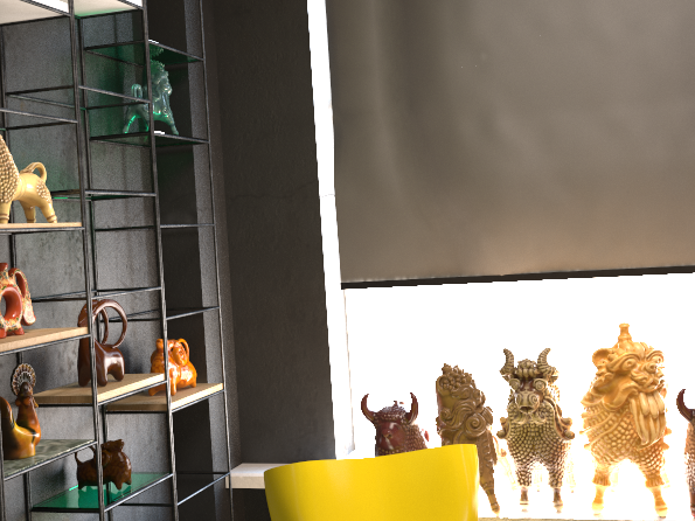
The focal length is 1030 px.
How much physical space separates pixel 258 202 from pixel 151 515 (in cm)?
137

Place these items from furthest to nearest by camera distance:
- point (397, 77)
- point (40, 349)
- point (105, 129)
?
1. point (397, 77)
2. point (105, 129)
3. point (40, 349)

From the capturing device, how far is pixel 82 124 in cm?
377

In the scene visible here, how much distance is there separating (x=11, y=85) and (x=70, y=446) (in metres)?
1.18

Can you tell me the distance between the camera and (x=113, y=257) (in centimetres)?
395

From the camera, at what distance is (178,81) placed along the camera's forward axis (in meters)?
4.25

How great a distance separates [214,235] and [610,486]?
180 centimetres

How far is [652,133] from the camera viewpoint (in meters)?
4.00

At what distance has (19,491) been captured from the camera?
3.31 metres

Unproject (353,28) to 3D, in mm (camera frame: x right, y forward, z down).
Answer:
(25, 4335, -981)

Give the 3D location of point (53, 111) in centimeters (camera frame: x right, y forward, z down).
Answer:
(-103, 359, -52)

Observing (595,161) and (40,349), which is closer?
(40,349)

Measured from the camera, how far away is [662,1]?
3974 mm

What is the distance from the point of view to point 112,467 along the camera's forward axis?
11.5 feet

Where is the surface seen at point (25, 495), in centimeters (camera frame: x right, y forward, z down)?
(-103, 334, 75)

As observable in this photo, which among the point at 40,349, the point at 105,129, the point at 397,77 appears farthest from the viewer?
the point at 397,77

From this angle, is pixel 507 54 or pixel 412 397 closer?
pixel 412 397

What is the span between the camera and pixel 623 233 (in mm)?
4052

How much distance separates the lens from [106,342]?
152 inches

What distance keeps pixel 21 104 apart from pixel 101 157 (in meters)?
0.52

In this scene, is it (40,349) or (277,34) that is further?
(277,34)

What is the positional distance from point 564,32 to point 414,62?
24.3 inches

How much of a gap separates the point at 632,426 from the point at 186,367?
1687 millimetres
